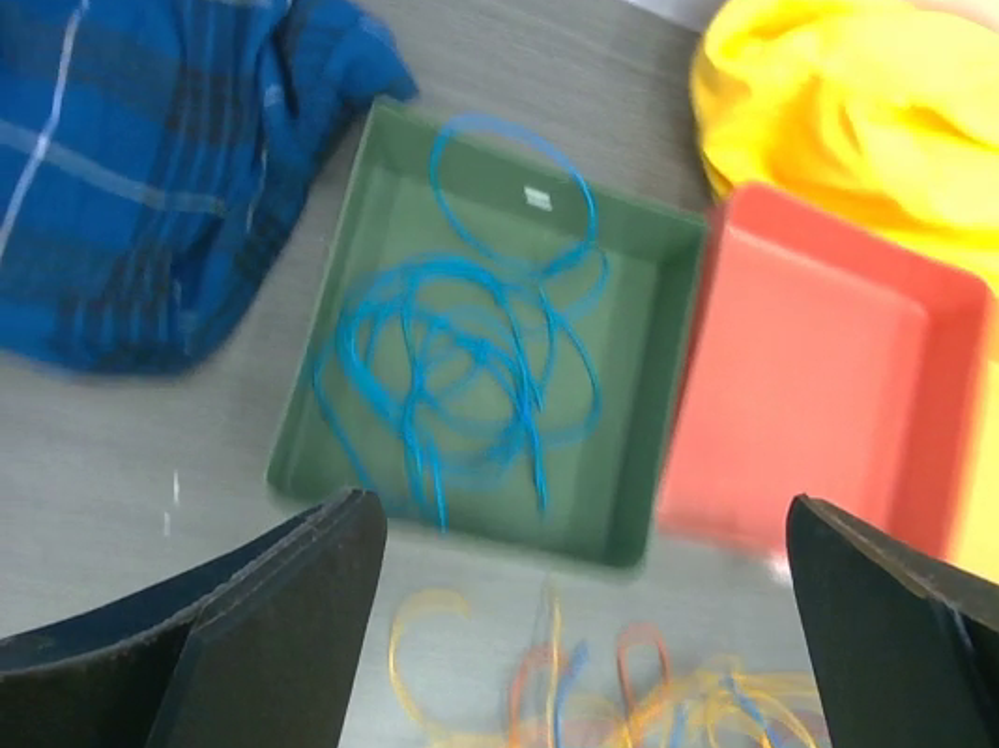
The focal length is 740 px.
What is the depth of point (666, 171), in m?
0.471
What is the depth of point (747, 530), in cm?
44.6
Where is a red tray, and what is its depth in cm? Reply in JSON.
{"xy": [837, 350], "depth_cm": 47.6}
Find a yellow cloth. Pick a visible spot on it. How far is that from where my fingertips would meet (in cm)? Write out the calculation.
Where the fingertips would meet: at (583, 514), depth ~ 14.9 cm
Yellow cloth: at (983, 150), depth ~ 41.1 cm
Ahead = object depth - fingertip depth = 41.1 - 14.9 = 26.2 cm
Right of the fingertips ~ 22.0 cm
Down from the fingertips ~ -17.3 cm
Distance = sqrt(ahead**2 + right**2 + down**2) = sqrt(26.2**2 + 22.0**2 + (-17.3)**2) = 38.3 cm
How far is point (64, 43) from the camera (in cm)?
33.2
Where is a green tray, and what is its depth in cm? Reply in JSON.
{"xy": [521, 204], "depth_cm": 41.2}
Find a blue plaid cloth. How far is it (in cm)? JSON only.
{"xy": [176, 103], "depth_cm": 35.7}
